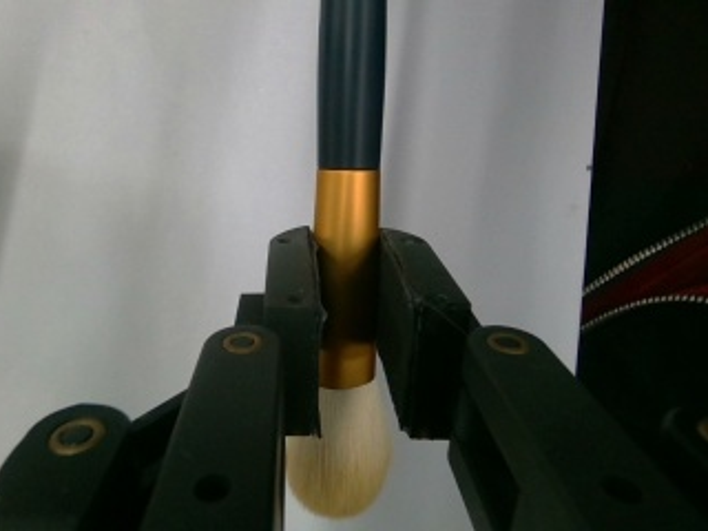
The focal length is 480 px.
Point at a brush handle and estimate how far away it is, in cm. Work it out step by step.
Pixel: (352, 27)
Edge pixels: (319, 85), (383, 85)
Span in pixels = 383 − 319 = 64 px
Actual span ≈ 1.1 cm
Depth = focal length × actual span / span in pixels = 480 × 1.1 / 64 = 8.2 cm
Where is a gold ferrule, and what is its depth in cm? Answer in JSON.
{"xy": [346, 186], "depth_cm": 8.2}
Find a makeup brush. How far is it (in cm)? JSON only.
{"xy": [339, 461], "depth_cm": 9.5}
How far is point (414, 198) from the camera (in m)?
0.209
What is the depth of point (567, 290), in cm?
20.8
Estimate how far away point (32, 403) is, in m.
0.200
